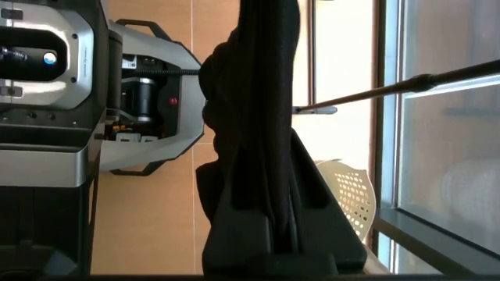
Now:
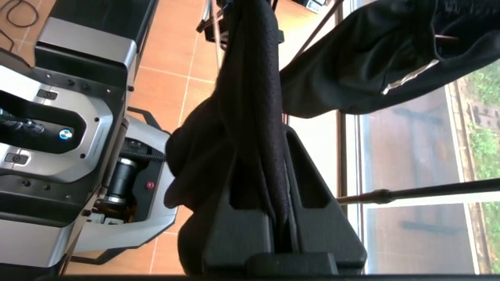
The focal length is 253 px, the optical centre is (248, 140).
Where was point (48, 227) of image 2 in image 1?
[63, 153]
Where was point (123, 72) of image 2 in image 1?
out of view
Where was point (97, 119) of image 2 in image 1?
[75, 36]
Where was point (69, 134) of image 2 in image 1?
[54, 58]
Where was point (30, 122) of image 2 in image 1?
[5, 50]
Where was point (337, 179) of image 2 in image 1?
[374, 71]
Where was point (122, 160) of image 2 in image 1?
[141, 80]
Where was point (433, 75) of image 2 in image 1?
out of view
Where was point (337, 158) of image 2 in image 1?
[373, 46]
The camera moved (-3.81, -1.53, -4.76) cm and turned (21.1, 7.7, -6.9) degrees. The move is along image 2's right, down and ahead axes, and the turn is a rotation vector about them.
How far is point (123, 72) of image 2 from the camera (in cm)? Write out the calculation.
In image 1: out of view, so can't triangulate
Depth by eye ≈ 42.3 cm
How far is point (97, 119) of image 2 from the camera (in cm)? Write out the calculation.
In image 1: (75, 36)
Lens distortion: small
Corrected for the turn = (75, 36) rotated by (-21.1, -7.7, 6.9) degrees = (49, 108)
Disparity in x = 49 - 97 = -48 px
Pixels from centre = 49 - 248 = -199 px
Depth = (focal length * move right - pixels from centre * move ahead) / disparity = (253 * (-3.81) - (-199) * (-4.76)) / (-48) = (-963.93 - 947.24) / (-48) = -1911.17 / (-48) = 39.8 cm
